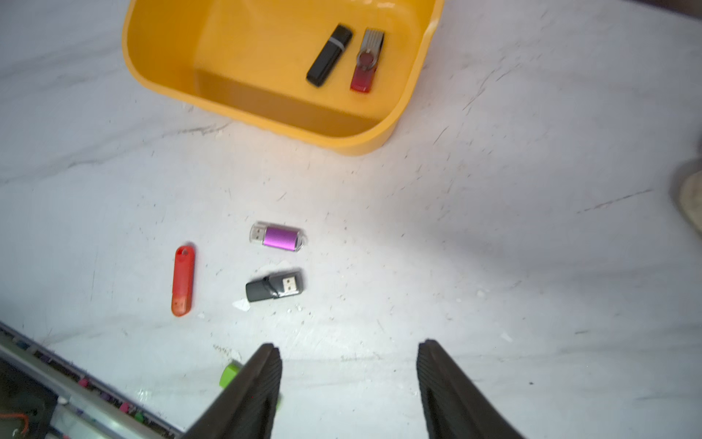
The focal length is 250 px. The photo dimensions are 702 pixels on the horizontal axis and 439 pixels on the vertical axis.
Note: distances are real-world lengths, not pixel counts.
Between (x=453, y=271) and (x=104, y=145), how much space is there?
40.2 centimetres

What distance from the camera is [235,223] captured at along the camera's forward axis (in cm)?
24.9

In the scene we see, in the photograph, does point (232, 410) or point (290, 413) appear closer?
point (232, 410)

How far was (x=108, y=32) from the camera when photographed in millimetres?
301

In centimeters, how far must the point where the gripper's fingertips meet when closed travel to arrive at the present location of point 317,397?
16.5

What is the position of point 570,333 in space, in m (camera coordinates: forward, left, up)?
(0.191, -0.174, -0.086)

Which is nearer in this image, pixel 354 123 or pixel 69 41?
pixel 354 123

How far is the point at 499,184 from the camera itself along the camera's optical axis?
208mm

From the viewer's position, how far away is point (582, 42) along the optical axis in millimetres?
205

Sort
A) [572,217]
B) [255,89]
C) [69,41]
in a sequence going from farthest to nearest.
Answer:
[69,41] > [255,89] > [572,217]

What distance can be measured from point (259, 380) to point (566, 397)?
0.796ft

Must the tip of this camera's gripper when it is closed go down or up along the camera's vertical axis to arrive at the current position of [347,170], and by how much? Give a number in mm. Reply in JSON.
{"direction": "up", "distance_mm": 90}

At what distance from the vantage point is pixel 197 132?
0.873ft

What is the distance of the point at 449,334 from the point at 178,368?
0.867 feet

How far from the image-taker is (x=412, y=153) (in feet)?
0.731

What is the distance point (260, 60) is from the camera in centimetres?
25.5

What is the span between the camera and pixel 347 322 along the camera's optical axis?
8.73 inches

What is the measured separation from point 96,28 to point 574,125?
1.742ft

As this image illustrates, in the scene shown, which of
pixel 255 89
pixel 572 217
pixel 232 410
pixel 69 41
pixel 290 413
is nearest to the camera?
pixel 232 410

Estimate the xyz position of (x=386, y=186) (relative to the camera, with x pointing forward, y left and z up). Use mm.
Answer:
(225, -36, 25)

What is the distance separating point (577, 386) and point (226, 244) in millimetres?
320

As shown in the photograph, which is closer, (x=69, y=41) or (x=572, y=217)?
(x=572, y=217)

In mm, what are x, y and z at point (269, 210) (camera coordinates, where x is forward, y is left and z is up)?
(244, 77, 5)

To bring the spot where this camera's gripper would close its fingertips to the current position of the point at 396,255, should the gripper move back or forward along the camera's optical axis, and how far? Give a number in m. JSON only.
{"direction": "forward", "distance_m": 0.123}

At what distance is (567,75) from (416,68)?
0.149m

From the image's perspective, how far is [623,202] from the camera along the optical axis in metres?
0.191

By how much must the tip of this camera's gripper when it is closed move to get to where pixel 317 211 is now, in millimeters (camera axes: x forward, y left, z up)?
(139, 28, 54)
